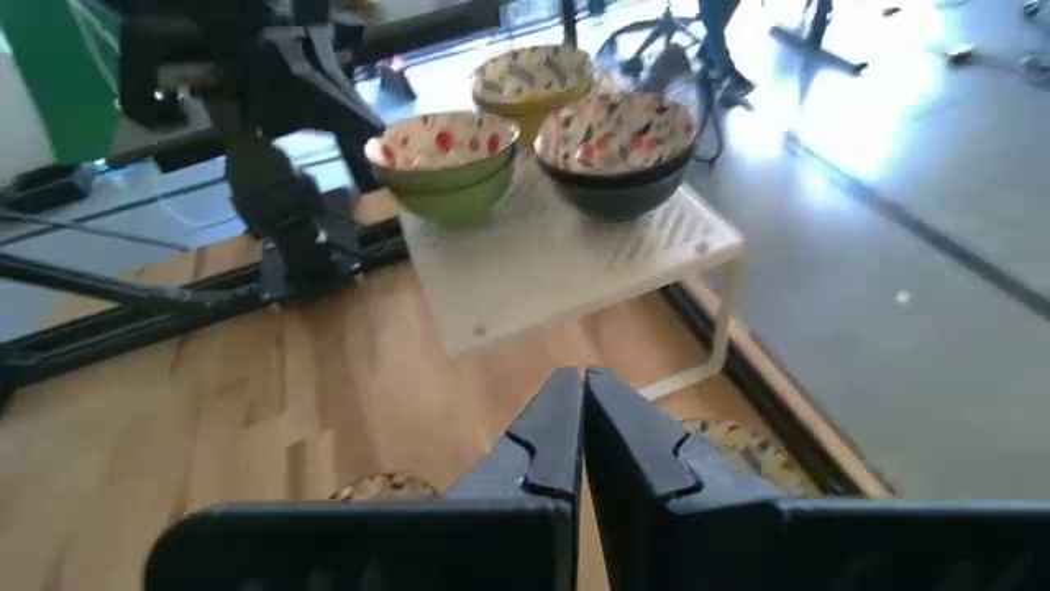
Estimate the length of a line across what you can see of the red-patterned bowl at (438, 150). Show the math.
True size ≈ 11.4 cm
Edge pixels: (370, 159), (517, 144)
Size in the image = √((517 - 370)² + (159 - 144)²) = 148 px
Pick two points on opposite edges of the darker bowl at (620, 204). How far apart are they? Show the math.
True size ≈ 7.6 cm
Edge pixels: (569, 202), (677, 188)
Size in the image = √((677 - 569)² + (202 - 188)²) = 109 px
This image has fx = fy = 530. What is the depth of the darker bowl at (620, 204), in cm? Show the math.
Depth = focal length × true size / size in the image = 530 × 7.6 / 109 = 37.0 cm
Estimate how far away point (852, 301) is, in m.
1.592
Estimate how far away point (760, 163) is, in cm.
216.5
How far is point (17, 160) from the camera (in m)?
2.817
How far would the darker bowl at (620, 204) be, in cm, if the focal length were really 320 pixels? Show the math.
Depth = focal length × true size / size in the image = 320 × 7.6 / 109 = 22.3 cm
